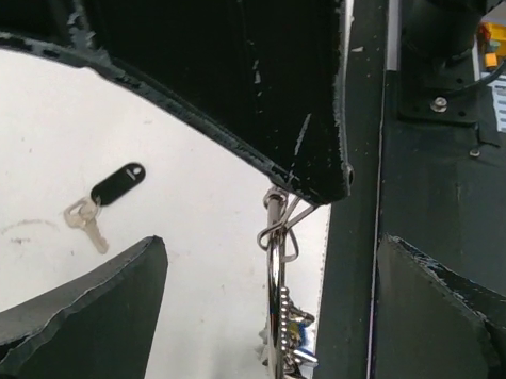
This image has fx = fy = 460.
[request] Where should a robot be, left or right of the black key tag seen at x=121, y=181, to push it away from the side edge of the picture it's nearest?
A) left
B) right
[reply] A
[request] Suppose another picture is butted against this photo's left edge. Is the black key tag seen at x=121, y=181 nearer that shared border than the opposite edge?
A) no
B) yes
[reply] B
